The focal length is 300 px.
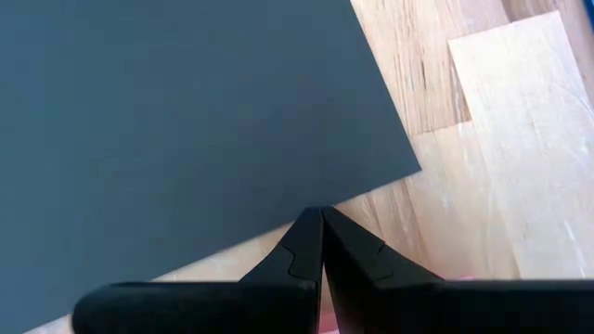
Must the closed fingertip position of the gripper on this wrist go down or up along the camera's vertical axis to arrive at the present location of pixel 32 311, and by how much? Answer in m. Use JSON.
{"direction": "down", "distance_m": 0.034}

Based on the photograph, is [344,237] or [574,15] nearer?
[344,237]

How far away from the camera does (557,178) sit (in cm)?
10.6

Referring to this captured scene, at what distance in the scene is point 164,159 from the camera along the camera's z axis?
10.9 centimetres

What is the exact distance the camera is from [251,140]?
108mm

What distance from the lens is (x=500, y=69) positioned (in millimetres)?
108

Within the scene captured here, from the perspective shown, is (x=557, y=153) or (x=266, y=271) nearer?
(x=266, y=271)

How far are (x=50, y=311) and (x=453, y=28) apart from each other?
0.589ft

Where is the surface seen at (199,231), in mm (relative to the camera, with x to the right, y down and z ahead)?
(-35, 23, 108)

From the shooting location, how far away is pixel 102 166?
0.110m

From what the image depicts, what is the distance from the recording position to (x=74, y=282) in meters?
0.109

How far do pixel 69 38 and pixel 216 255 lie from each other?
0.098 metres

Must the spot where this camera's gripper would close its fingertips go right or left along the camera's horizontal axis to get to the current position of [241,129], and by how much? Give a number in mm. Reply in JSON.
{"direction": "left", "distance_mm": 30}

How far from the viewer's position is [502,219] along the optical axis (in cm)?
10.6

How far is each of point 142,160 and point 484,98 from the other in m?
0.126

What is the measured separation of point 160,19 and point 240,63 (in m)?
0.034

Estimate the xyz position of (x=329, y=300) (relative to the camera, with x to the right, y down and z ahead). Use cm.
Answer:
(1.2, 4.6, 10.4)

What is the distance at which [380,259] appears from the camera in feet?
0.216

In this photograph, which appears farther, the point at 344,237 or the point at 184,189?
the point at 184,189

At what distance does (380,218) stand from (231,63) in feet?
0.253

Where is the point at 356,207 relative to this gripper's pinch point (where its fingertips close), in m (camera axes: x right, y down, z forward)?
(0.011, -0.004, -0.003)

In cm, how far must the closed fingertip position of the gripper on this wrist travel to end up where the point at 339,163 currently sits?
2.0

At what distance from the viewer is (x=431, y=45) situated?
108 mm

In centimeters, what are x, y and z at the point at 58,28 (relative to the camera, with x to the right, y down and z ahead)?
(-8.9, -5.2, 11.1)

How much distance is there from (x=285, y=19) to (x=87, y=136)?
85 mm
